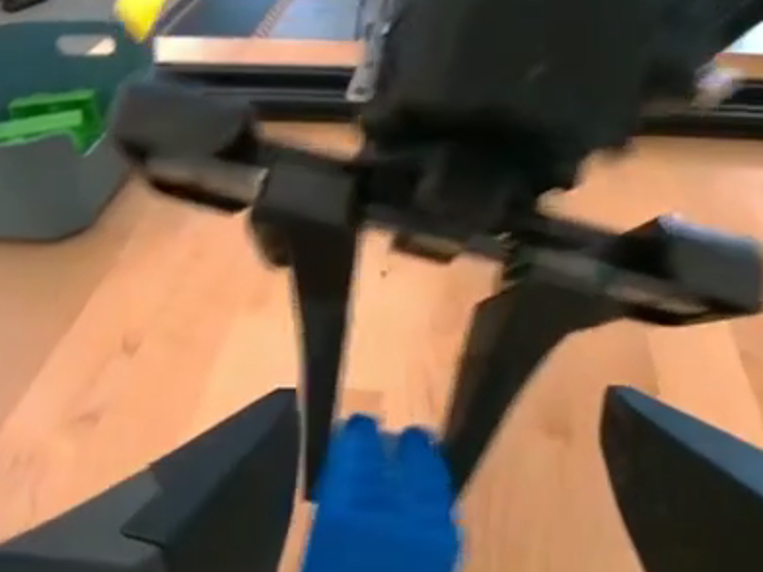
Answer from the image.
Compute the depth of the blue block in camera coordinates. Measure in centimetres. 12.8 cm.
What is the two-direction offset between the gripper axis and the blue block, in centimetres? 1.3 cm left and 3.2 cm down in the gripper's own frame.
